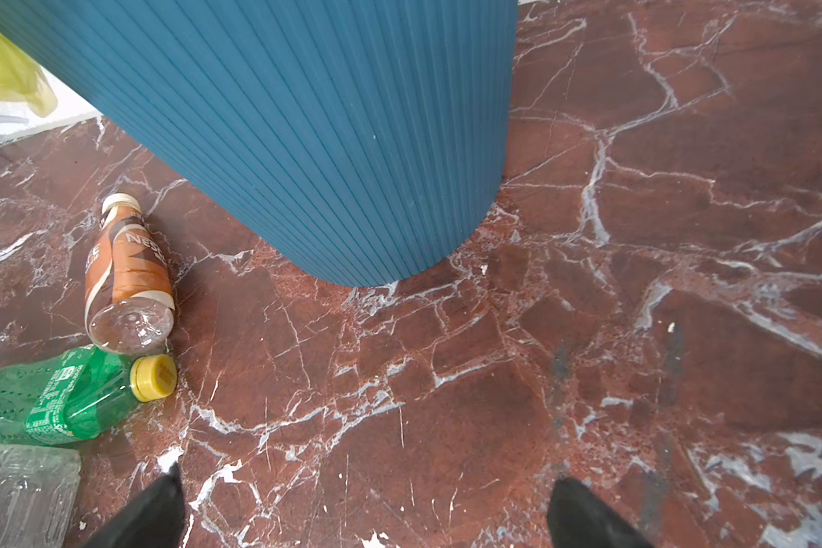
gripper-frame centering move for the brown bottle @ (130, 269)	left by 168 mm, then down by 43 mm
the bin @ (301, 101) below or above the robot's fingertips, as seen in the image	above
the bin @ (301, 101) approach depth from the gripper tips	81 mm
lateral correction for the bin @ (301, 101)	left by 18 mm
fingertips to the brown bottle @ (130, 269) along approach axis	202 mm
